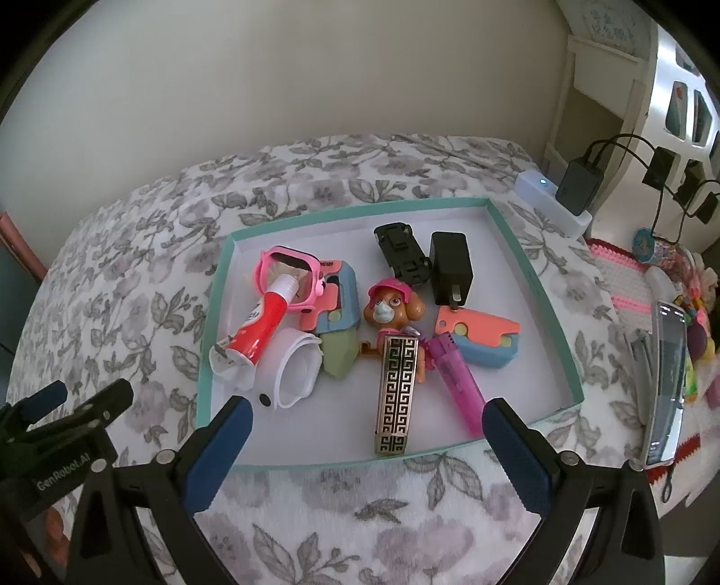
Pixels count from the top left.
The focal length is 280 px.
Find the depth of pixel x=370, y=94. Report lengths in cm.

38.6

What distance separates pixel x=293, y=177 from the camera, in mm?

361

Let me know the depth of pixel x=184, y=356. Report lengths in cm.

23.4

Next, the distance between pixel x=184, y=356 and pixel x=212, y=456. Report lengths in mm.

210

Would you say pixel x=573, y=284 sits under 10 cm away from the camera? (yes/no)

no

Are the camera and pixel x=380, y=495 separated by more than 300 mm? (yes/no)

no

